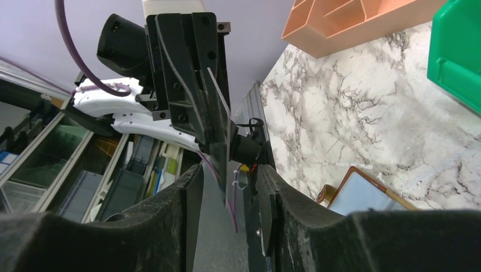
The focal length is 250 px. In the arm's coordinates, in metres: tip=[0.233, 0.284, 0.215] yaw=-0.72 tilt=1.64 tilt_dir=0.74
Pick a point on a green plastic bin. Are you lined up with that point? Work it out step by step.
Green plastic bin: pixel (455, 50)
Going straight down, the gripper lands at: (427, 241)
Error right in the picture ≈ 0.123 m
Error up in the picture ≈ 0.110 m
Picture right, in the arm's axes = (cos(yaw), sin(yaw)) = (cos(-0.72), sin(-0.72)) = (0.752, -0.659)
Picture up, in the arm's axes = (-sin(yaw), cos(yaw)) = (0.659, 0.752)
Move = error right × picture right + error up × picture up = 0.123 × (0.752, -0.659) + 0.110 × (0.659, 0.752) = (0.165, 0.002) m
New position = tip + move = (0.233, 0.284) + (0.165, 0.002) = (0.398, 0.286) m
Distance to move = √(0.165² + 0.002²) = 0.165 m
Lined up (within 0.02 m)? 0.165 ≥ 0.02, so no
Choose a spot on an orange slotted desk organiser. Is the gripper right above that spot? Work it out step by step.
Orange slotted desk organiser: pixel (331, 25)
Going straight down, the gripper lands at: (427, 241)
Error right in the picture ≈ 0.061 m, after correcting for the viewing angle (in raw pixels, the point is left of the landing spot)
Error up in the picture ≈ 0.337 m
Picture right, in the arm's axes = (cos(yaw), sin(yaw)) = (cos(-0.72), sin(-0.72)) = (0.752, -0.659)
Picture up, in the arm's axes = (-sin(yaw), cos(yaw)) = (0.659, 0.752)
Move = error right × picture right + error up × picture up = 0.061 × (0.752, -0.659) + 0.337 × (0.659, 0.752) = (0.268, 0.213) m
New position = tip + move = (0.233, 0.284) + (0.268, 0.213) = (0.501, 0.497) m
Distance to move = √(0.268² + 0.213²) = 0.342 m
Lined up (within 0.02 m)? 0.342 ≥ 0.02, so no
